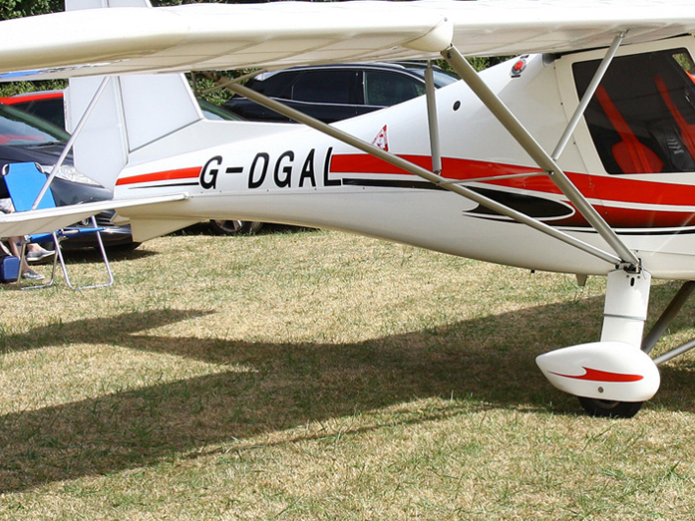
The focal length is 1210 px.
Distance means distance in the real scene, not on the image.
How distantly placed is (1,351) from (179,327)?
128cm

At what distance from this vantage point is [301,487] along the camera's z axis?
17.5ft

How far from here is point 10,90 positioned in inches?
850

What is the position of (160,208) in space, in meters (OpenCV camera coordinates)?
(-1.21, -0.34, 7.97)

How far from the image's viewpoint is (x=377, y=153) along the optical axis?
6102mm

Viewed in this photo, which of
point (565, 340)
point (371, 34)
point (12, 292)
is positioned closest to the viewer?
point (371, 34)

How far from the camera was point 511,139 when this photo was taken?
6.73m

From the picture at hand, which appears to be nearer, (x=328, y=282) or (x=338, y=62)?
(x=338, y=62)

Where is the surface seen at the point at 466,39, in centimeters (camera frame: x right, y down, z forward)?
(57, -106, 569)

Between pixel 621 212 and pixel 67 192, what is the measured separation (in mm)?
6776

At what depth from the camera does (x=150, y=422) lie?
21.3 feet

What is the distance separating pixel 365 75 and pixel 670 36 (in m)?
9.44

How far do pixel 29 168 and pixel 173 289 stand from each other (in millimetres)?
1679

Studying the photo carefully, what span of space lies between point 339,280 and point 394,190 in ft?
11.7

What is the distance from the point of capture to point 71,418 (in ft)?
21.5

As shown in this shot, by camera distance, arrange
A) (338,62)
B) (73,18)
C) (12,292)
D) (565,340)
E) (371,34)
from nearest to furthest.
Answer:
(73,18)
(371,34)
(338,62)
(565,340)
(12,292)

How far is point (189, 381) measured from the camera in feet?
24.1

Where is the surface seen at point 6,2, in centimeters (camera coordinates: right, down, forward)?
(-606, -462, 2179)

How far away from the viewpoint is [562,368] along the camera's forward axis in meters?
6.11

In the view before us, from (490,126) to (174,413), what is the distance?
7.74 ft

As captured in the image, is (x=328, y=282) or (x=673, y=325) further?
(x=328, y=282)

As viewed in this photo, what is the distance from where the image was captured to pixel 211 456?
19.2 feet
